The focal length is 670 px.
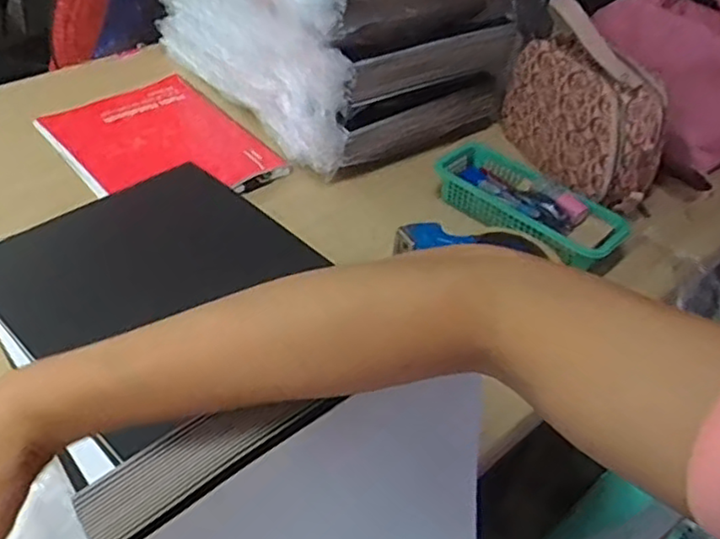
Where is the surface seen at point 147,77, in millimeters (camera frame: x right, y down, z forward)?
(-338, -304, 1055)

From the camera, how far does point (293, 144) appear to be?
84.7cm

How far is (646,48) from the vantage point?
1042 mm

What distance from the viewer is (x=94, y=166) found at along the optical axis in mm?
817

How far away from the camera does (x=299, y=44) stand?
74.8cm

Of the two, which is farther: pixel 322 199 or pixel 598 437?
pixel 322 199

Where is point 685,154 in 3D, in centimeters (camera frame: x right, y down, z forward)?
(45.4, -16.0, 93.9)

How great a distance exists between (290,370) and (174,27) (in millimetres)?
882

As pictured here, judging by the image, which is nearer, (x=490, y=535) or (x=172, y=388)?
(x=172, y=388)

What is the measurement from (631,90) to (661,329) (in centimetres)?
62.7

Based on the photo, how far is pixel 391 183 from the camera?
0.902m

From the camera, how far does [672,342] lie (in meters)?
0.265

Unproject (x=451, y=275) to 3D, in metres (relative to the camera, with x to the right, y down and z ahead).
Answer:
(0.041, 0.003, 0.302)

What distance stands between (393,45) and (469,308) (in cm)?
57.0

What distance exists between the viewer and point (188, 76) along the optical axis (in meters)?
1.065

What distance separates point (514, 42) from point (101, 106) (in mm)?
577

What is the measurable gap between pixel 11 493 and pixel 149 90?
0.814m

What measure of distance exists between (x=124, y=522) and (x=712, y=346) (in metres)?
0.256

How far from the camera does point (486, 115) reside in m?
0.982

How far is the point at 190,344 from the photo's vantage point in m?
0.286

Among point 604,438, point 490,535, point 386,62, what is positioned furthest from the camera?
point 490,535

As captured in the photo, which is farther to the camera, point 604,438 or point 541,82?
point 541,82

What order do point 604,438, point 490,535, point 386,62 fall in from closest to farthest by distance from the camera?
point 604,438 < point 386,62 < point 490,535
